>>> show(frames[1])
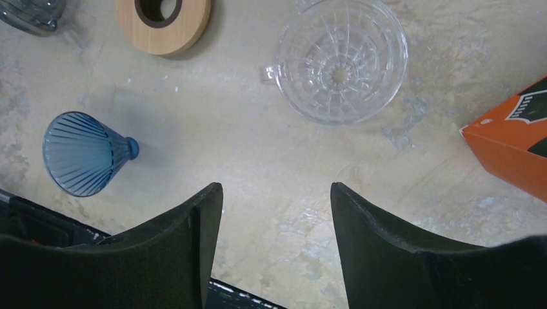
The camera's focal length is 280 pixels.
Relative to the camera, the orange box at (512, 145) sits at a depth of 205 mm.
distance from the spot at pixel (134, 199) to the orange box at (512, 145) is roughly 424 mm
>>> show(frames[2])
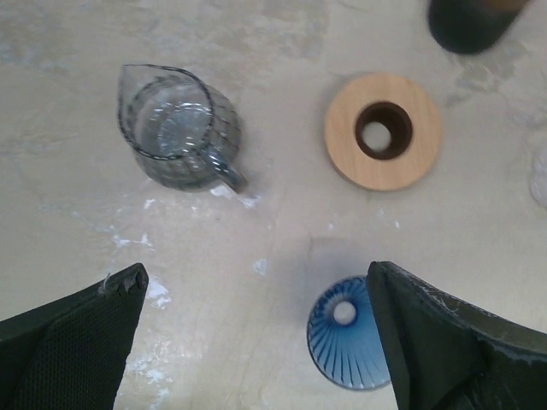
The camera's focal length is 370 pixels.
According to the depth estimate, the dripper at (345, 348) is 341 mm from the camera.
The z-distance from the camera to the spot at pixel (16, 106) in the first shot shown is 418 mm.
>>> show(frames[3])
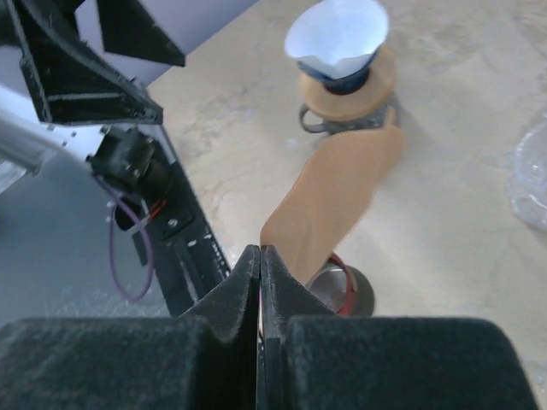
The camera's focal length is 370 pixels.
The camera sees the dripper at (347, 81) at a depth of 425 mm.
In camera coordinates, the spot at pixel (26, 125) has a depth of 488 mm.
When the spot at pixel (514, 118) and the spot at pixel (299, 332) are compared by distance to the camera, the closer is the spot at pixel (299, 332).
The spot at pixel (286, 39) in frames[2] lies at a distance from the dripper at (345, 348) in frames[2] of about 324 mm.
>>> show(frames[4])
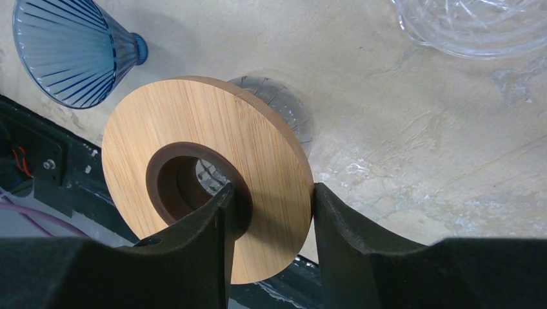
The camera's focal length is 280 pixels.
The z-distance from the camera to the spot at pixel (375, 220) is 286 mm.
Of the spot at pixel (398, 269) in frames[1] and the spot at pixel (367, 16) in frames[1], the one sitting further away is the spot at pixel (367, 16) in frames[1].
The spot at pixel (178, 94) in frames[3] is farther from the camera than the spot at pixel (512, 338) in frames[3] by 334 mm.
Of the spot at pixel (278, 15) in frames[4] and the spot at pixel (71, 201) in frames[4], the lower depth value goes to the spot at pixel (278, 15) in frames[4].
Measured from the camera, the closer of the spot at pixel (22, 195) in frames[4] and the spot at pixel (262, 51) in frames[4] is the spot at pixel (262, 51) in frames[4].
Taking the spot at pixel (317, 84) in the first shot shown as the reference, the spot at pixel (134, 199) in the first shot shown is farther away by 79 mm.
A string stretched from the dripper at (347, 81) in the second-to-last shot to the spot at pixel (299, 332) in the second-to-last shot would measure 427 mm.
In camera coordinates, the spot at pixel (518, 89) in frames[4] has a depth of 215 mm.
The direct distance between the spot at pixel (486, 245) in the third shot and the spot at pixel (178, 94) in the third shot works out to 590 mm.
